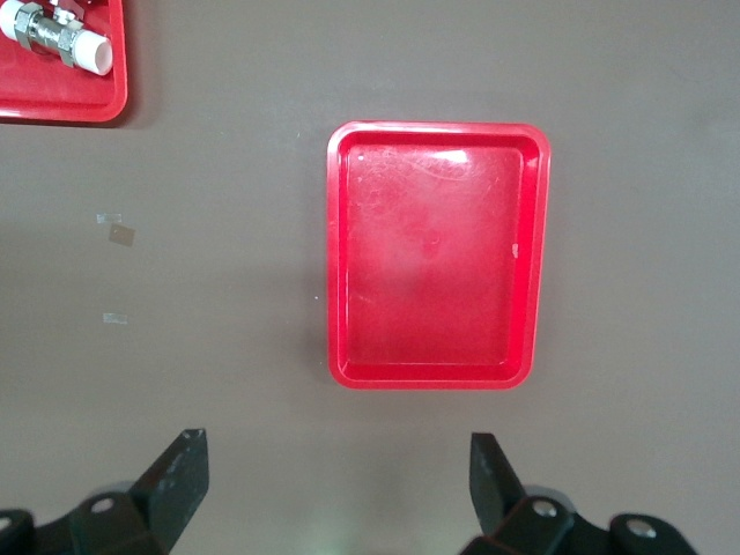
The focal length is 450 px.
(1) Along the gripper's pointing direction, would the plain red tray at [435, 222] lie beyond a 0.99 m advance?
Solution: nope
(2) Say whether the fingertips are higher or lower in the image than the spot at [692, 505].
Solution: higher
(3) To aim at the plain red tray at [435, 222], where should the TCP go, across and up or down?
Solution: 0.094 m right / 0.084 m up
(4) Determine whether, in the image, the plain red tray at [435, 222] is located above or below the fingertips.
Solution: above
